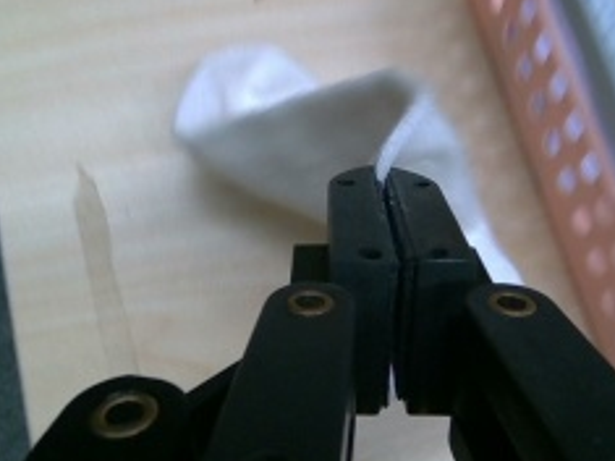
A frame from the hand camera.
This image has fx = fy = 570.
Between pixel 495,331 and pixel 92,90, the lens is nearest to pixel 495,331.
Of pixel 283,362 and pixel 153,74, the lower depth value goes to pixel 283,362.
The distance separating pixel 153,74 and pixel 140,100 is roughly 1.2 cm.
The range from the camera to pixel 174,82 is 21.9 cm.
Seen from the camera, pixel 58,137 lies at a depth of 21.1 cm.
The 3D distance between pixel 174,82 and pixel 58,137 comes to 4.6 cm.
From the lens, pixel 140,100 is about 21.6 cm away.
